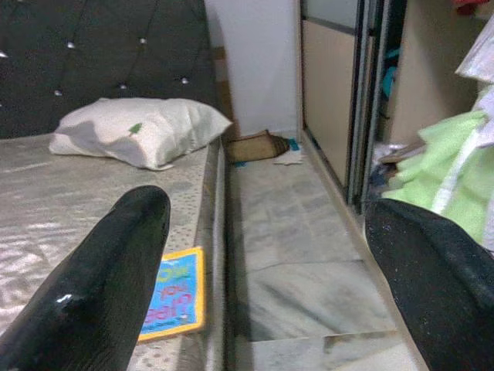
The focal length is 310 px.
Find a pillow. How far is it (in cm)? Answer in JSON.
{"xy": [143, 131], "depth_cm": 100.0}
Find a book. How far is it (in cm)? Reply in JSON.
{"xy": [175, 312], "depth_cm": 53.9}
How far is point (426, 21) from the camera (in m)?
0.924
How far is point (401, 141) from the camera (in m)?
1.130
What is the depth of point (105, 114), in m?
1.086
